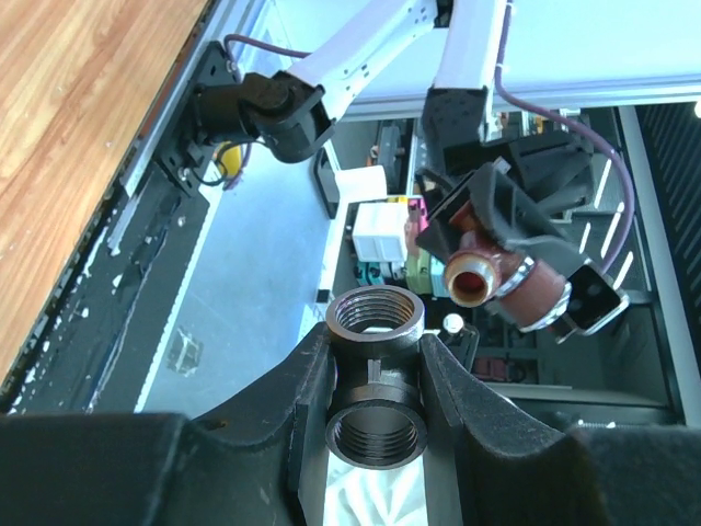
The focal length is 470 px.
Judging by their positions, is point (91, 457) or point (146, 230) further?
point (146, 230)

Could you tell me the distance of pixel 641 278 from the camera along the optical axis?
412.4 cm

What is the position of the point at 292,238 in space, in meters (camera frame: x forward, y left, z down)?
(0.832, 0.099, -0.043)

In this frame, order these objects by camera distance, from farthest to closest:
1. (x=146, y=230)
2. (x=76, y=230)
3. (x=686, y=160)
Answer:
(x=686, y=160) > (x=146, y=230) > (x=76, y=230)

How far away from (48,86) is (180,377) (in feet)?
1.001

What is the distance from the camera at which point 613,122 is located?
4.637 meters

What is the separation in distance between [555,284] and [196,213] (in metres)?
0.418

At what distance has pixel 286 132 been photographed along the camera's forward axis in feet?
1.632

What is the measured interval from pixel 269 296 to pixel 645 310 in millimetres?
4326

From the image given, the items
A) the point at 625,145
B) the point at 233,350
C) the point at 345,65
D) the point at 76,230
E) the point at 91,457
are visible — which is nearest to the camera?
the point at 91,457

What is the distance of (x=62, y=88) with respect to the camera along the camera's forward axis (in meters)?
0.384

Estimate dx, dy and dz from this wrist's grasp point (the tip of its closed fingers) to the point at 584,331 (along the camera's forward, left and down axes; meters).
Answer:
(0.197, -0.168, 0.032)

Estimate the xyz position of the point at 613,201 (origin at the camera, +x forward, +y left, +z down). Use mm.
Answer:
(4323, -2499, -588)

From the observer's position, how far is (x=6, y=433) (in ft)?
0.112

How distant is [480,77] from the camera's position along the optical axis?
17.30 inches

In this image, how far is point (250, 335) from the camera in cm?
68.1

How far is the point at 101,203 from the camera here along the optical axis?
0.423m

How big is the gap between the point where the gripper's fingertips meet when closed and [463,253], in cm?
11.7

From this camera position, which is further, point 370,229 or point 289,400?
point 370,229

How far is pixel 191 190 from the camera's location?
1.758 ft

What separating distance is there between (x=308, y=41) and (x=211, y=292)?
48.0cm

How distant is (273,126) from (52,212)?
0.705 ft

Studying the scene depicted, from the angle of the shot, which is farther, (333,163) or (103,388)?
(333,163)

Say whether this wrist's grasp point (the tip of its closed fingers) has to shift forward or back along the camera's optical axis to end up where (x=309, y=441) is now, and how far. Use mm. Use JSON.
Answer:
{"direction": "back", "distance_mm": 71}

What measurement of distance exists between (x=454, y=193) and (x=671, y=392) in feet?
14.135

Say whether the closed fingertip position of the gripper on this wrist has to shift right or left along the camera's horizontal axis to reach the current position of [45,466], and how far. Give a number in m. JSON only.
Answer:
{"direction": "left", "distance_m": 0.029}

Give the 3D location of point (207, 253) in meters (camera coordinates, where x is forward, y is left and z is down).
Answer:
(0.579, 0.171, -0.011)
